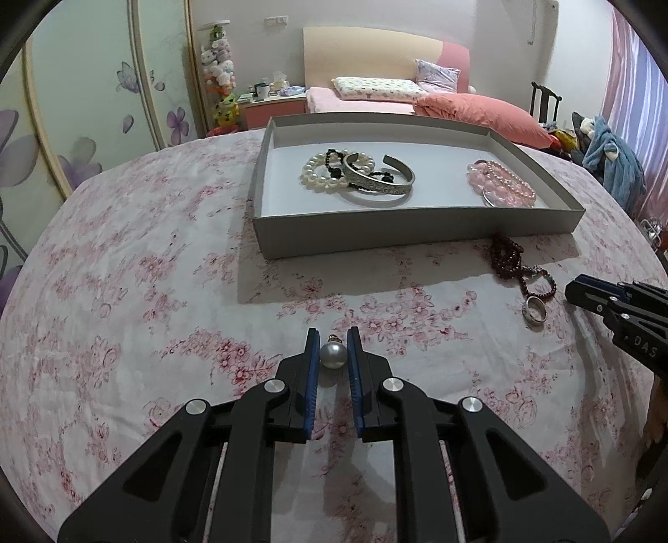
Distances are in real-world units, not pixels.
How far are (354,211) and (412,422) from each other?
11.2 cm

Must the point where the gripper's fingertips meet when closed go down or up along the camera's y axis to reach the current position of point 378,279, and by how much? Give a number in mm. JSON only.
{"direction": "up", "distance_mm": 30}

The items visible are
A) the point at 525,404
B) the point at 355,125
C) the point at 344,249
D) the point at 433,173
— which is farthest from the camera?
the point at 355,125

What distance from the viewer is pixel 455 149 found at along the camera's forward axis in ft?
0.970

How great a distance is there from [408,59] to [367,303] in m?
2.336

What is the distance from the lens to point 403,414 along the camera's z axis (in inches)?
2.51

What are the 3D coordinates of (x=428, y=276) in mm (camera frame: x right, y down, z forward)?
(61, 3, 158)

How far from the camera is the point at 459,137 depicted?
1.001ft

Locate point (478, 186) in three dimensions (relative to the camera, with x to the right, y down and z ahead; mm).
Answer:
(150, -88, 226)

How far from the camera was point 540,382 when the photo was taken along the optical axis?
10.7 centimetres

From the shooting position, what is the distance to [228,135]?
32.7 centimetres

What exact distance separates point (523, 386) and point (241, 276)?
0.187m

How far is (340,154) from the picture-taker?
0.780 ft

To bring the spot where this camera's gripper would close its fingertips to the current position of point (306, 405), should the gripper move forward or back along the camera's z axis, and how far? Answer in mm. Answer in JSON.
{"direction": "back", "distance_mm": 58}

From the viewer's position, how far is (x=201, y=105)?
1589 mm

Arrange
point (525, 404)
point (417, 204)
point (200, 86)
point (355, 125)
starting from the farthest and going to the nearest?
point (200, 86) → point (355, 125) → point (417, 204) → point (525, 404)

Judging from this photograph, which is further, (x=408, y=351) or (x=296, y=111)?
(x=296, y=111)

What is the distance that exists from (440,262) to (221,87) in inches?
82.35

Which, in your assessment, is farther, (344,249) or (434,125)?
(434,125)

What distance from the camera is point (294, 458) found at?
9.2 cm

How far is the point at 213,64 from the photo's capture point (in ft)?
4.158

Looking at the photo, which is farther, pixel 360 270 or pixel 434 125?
pixel 434 125

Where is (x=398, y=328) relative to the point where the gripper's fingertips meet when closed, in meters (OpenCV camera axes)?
(0.036, -0.004, 0.005)

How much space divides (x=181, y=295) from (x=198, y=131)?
2135 millimetres

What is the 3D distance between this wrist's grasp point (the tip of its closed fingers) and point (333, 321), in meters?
0.011

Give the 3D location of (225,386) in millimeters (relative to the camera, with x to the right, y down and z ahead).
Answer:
(-54, 58, 112)

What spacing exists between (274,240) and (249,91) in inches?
85.23
